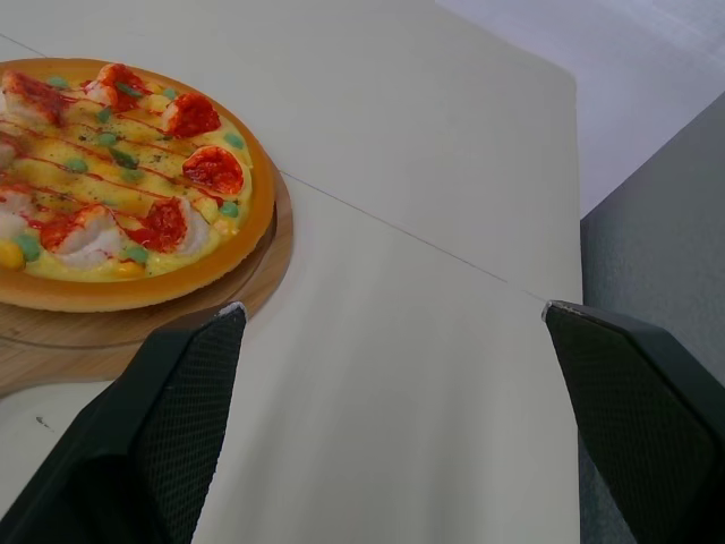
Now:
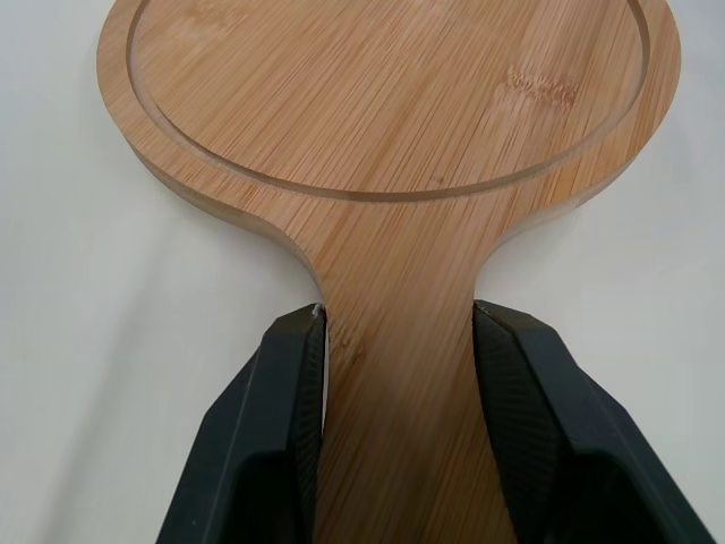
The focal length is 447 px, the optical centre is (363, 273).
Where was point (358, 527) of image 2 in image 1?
out of view
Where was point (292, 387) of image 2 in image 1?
on the gripper
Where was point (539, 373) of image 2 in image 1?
on the gripper
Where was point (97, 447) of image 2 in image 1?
out of view
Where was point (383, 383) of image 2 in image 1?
out of view
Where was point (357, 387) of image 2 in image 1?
out of view
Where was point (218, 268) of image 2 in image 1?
out of view
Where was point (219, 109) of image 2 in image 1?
out of view
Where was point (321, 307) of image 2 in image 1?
on the gripper
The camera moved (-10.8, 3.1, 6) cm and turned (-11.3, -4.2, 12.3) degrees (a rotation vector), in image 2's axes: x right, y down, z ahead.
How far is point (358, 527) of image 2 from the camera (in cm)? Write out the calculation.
Match in image 1: out of view, so can't triangulate
Depth ~ 7.9 cm
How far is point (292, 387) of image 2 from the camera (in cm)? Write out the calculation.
Match in image 1: it moves with the camera, so can't triangulate
Depth ~ 6.5 cm
